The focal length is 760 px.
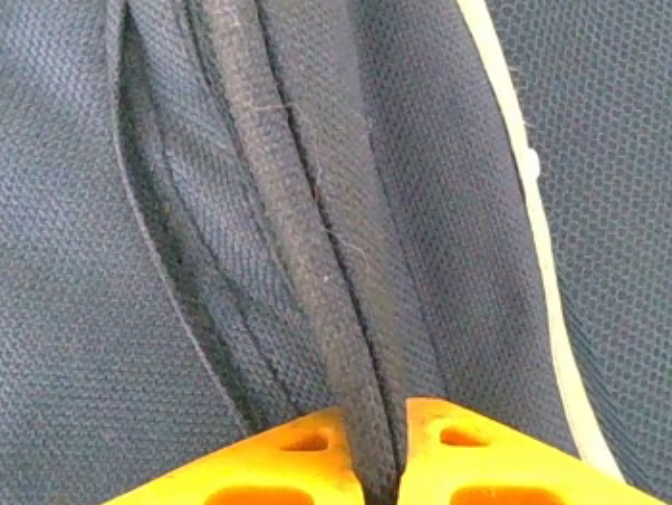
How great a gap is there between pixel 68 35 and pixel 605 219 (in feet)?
0.29

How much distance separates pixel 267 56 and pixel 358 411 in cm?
3.8

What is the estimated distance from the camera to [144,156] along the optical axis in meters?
0.11

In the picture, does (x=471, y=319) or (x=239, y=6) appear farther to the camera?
(x=471, y=319)

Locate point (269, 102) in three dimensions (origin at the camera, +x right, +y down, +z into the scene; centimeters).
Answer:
(-0.7, -1.6, 7.8)

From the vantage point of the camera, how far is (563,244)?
0.12 m

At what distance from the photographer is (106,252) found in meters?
0.11

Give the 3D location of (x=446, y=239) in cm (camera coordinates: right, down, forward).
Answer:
(1.6, -0.2, 10.9)

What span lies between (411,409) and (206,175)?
4.2 centimetres

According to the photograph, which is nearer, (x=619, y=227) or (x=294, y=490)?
(x=294, y=490)

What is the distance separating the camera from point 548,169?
4.56 inches

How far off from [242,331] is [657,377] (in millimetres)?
68

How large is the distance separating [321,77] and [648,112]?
66 millimetres

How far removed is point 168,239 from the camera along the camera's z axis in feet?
0.36

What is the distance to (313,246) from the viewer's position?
0.256 feet

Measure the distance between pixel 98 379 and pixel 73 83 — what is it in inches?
1.68

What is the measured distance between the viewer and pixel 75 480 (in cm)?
10.9

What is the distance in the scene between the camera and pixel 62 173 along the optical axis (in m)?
0.11

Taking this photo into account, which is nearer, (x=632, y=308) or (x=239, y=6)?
(x=239, y=6)

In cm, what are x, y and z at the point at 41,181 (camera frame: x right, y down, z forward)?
(-4.2, -1.0, 11.1)

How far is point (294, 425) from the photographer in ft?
0.28
